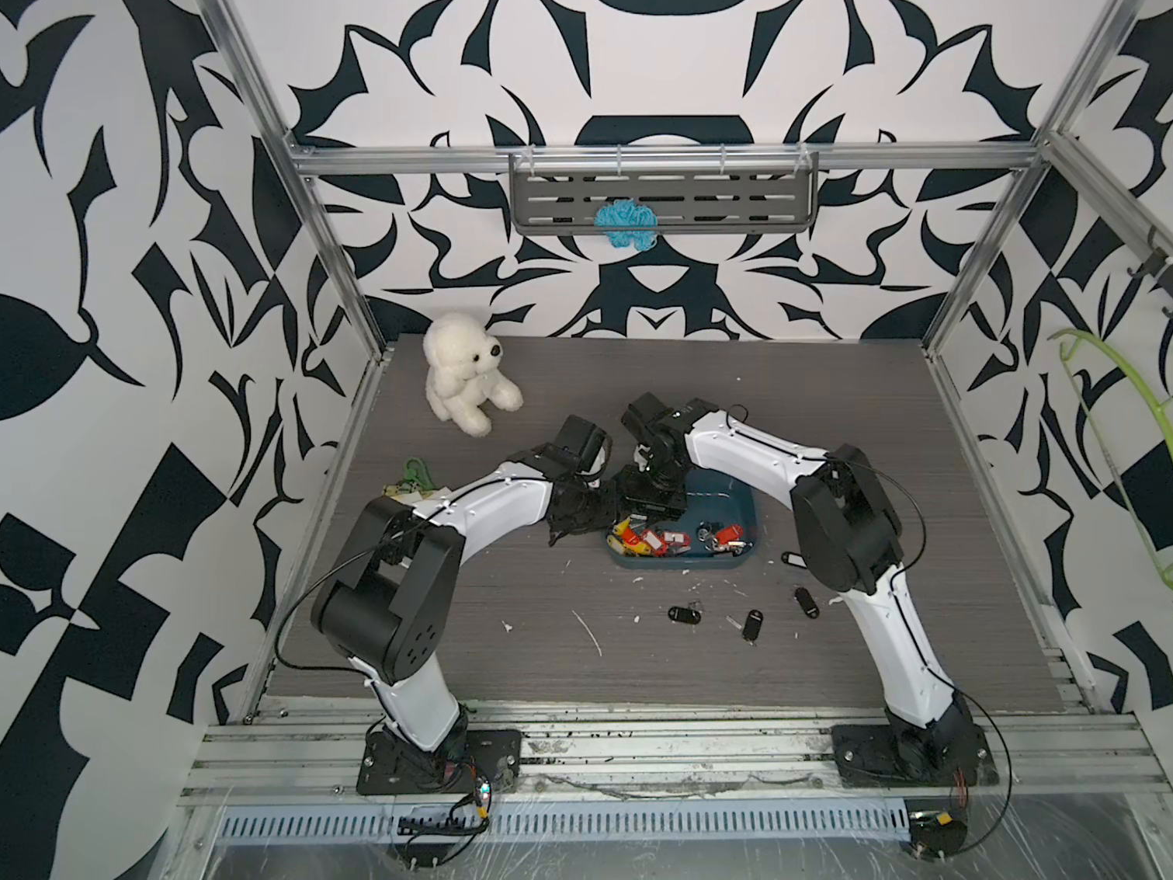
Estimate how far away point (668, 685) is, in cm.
81.8
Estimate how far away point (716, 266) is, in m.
1.133
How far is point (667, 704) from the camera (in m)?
0.804
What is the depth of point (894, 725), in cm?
68.7
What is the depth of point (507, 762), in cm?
74.7
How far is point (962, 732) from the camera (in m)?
0.667
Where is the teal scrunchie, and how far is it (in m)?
(626, 214), 0.924 m
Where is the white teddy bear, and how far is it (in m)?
(463, 359), 0.955 m
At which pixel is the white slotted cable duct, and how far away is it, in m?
(869, 814), 0.724 m
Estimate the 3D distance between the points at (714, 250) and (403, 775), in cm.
95.1
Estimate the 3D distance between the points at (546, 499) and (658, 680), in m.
0.352
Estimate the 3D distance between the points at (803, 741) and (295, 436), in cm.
91.0
